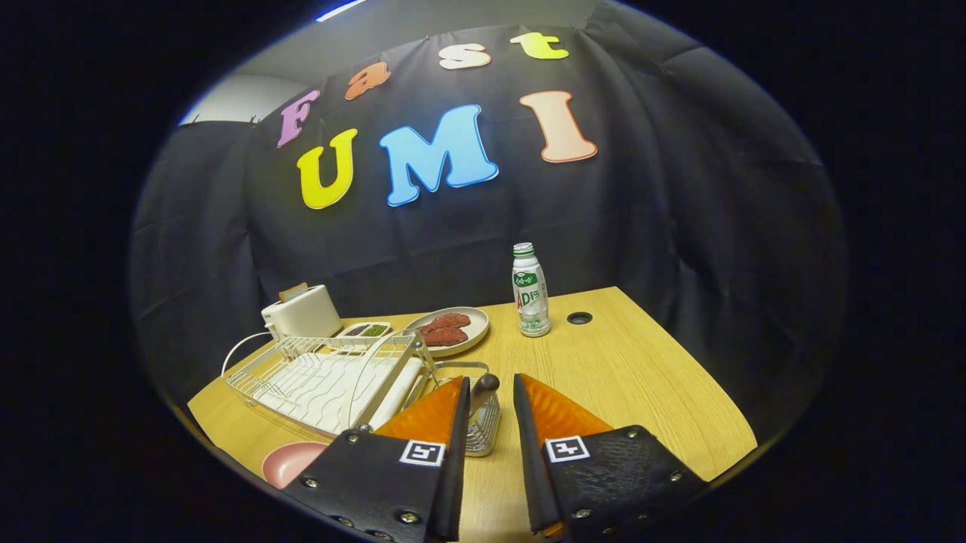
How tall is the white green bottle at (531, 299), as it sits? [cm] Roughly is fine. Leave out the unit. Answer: 19
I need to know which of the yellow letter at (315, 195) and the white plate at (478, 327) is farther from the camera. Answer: yellow letter
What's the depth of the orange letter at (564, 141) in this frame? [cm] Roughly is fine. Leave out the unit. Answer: 56
